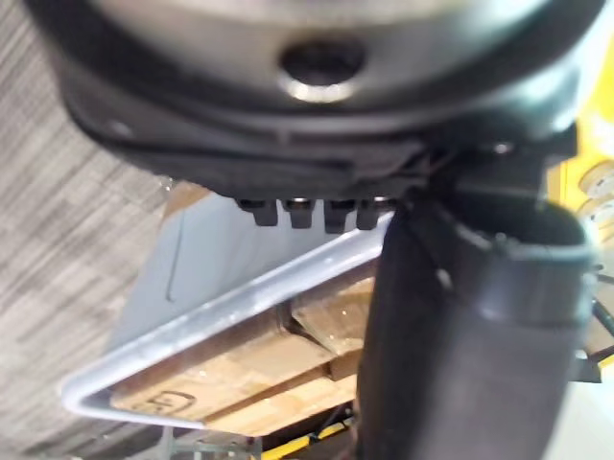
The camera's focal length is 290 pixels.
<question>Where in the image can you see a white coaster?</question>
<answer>I'd need a view that shows the white coaster, and this one doesn't.</answer>
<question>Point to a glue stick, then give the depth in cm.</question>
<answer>I can't tell, because I don't see any glue stick.</answer>
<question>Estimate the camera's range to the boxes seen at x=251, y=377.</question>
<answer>From the viewpoint of this photo, the boxes seen at x=251, y=377 is 36cm away.</answer>
